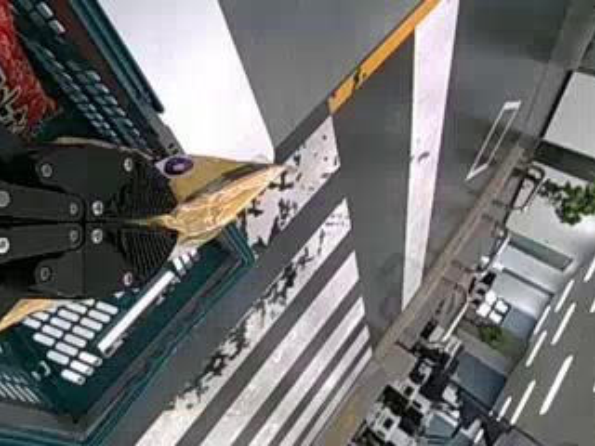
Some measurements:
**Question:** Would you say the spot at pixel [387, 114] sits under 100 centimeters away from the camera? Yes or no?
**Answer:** No

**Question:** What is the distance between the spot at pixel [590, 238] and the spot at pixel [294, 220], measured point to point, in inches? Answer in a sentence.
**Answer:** The straight-line distance between the spot at pixel [590, 238] and the spot at pixel [294, 220] is 470.3 inches.

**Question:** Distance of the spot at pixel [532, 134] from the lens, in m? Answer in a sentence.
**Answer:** Seen from the camera, the spot at pixel [532, 134] lies at a depth of 8.734 meters.

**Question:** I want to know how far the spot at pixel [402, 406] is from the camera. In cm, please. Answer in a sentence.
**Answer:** In this image, the depth of the spot at pixel [402, 406] is roughly 837.6 centimeters.

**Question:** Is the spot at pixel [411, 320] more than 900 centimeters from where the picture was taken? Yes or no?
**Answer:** No

